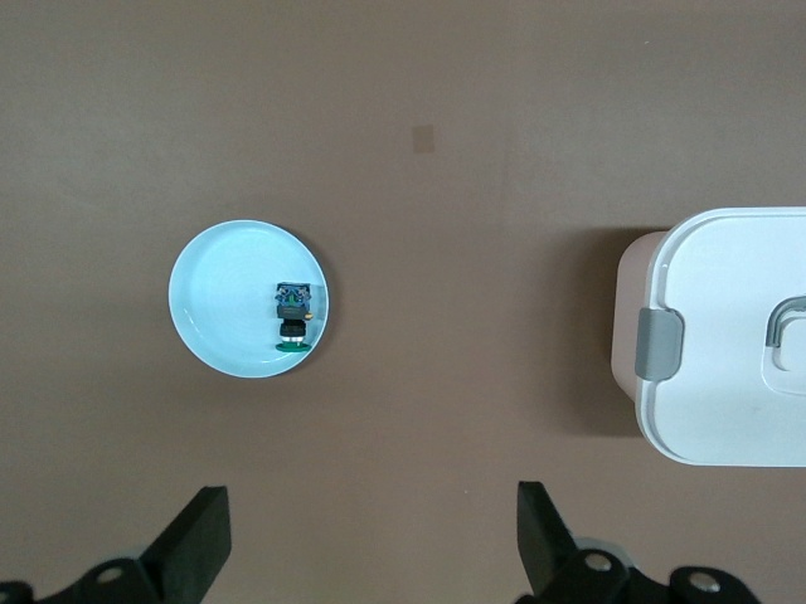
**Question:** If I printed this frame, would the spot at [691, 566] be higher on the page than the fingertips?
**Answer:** no

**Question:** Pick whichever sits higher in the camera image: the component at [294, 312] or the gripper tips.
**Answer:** the component at [294, 312]

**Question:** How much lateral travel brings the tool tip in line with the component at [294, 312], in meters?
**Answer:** 0.117 left

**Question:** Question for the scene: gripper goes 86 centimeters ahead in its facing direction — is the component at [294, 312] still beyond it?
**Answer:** no

